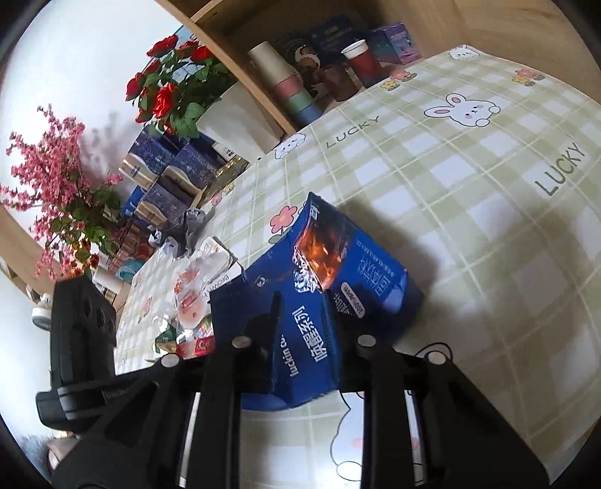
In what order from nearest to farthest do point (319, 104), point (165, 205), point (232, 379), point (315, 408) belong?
point (232, 379) < point (315, 408) < point (319, 104) < point (165, 205)

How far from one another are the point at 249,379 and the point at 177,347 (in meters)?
0.23

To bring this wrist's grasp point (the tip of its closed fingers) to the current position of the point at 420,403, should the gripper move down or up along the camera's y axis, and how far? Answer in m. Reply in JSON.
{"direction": "down", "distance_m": 0.018}

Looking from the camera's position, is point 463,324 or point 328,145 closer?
point 463,324

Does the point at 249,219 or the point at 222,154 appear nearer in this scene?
the point at 249,219

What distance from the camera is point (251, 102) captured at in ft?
1.51

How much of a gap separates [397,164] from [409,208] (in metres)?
0.06

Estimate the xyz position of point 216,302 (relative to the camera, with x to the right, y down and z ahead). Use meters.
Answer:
(-0.078, 0.057, 0.197)

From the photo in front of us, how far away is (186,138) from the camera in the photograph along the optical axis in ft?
2.27

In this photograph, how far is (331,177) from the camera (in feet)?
0.89

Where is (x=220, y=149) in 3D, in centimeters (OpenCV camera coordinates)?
(-28.8, -32.5, 74.6)

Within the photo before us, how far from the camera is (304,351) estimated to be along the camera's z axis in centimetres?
14.0

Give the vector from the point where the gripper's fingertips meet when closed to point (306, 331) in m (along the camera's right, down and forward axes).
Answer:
(0.003, 0.024, 0.018)

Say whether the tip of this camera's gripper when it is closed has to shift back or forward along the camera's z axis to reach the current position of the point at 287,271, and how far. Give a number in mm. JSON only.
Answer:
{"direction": "forward", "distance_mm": 57}

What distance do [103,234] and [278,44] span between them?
1.14 metres

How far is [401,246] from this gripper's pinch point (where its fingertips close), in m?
0.09

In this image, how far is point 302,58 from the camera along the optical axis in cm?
50.1

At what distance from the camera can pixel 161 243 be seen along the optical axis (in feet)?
1.27

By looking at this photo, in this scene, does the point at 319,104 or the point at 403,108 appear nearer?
the point at 403,108

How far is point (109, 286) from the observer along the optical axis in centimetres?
99.2

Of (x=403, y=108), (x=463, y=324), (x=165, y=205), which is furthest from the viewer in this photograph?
(x=165, y=205)

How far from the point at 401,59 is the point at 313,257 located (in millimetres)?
598

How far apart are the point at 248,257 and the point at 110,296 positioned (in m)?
1.42

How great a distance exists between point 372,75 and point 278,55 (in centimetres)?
21.9

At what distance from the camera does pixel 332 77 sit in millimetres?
450

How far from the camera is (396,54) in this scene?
16.36 inches

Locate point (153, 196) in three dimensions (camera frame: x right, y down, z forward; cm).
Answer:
(-54.7, -16.6, 71.9)
